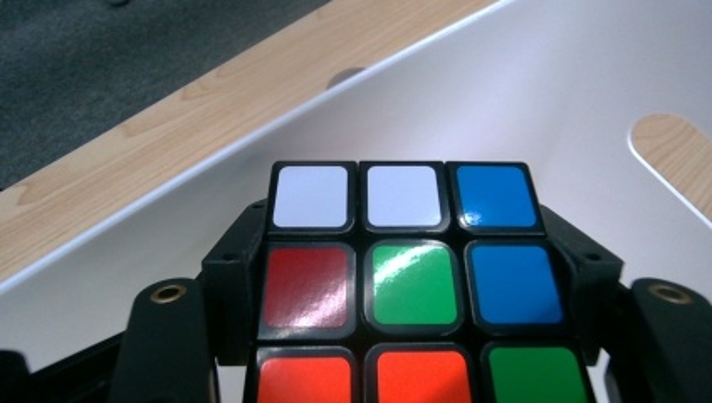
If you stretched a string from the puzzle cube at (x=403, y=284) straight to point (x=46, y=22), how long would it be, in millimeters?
1484 millimeters
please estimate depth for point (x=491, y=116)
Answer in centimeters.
16.7 centimeters
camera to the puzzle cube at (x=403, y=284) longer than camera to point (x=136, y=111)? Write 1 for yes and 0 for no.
0
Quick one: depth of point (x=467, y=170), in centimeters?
9.0 centimeters
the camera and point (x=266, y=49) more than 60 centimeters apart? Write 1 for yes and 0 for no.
0
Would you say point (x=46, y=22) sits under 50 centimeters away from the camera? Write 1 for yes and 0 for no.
0
